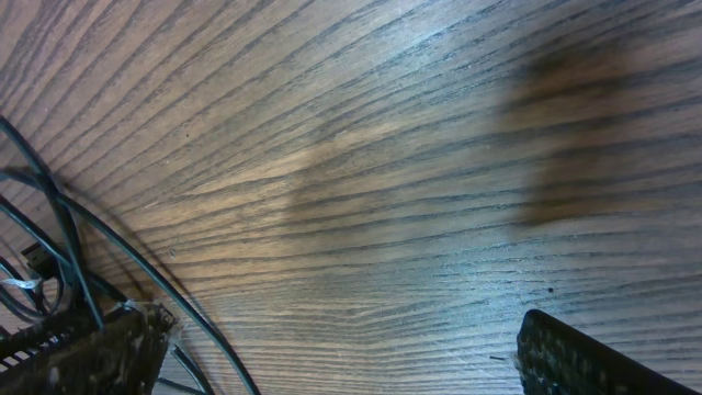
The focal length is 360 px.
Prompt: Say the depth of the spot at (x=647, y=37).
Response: ~85 mm

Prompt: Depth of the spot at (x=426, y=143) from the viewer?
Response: ~115 mm

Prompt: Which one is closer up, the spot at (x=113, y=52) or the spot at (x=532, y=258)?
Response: the spot at (x=532, y=258)

